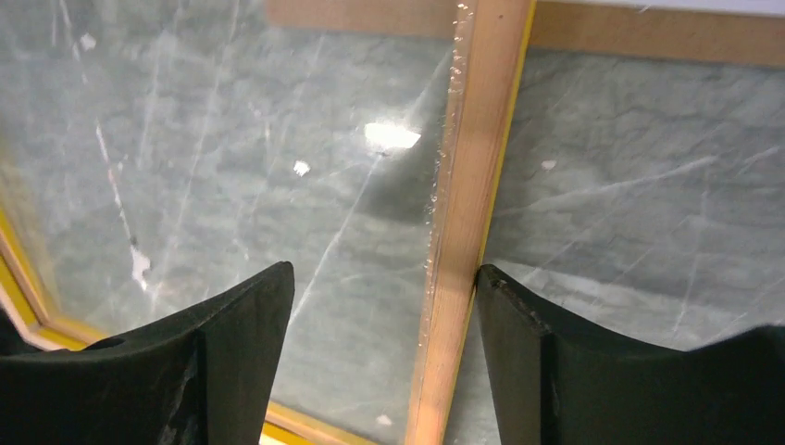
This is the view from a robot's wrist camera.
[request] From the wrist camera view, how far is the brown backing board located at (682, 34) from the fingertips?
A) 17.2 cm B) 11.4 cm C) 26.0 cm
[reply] B
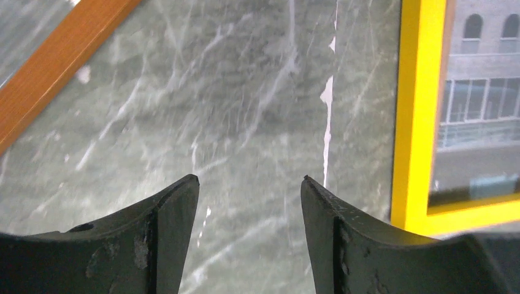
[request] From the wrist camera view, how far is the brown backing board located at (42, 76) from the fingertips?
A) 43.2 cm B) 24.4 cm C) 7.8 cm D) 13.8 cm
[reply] D
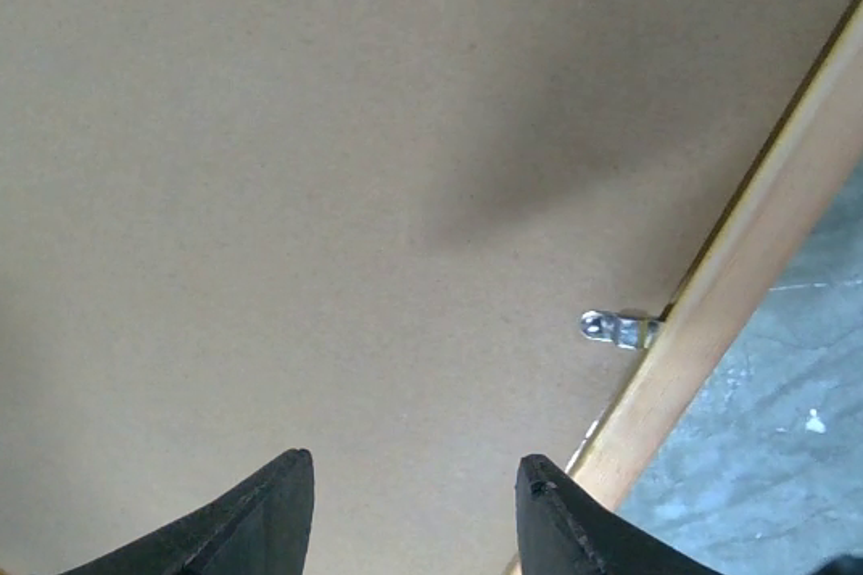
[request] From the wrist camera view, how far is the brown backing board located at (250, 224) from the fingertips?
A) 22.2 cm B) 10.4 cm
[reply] B
